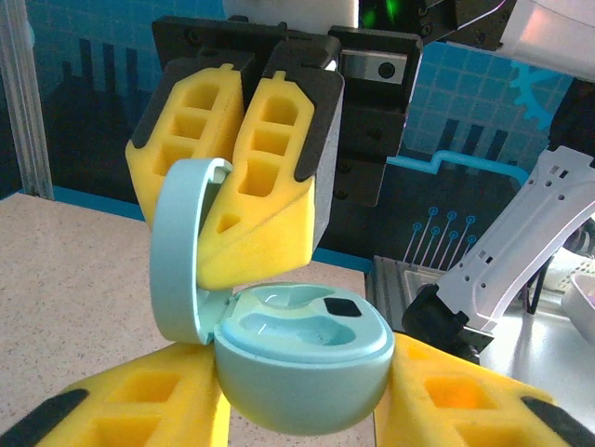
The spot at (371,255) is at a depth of 29.6 in.
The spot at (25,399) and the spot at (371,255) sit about 23.2 in from each other.
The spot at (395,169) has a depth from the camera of 26.2 in.
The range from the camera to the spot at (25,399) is 14.7 in.
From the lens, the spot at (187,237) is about 2.7 in away.
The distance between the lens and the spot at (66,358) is 16.6 in.
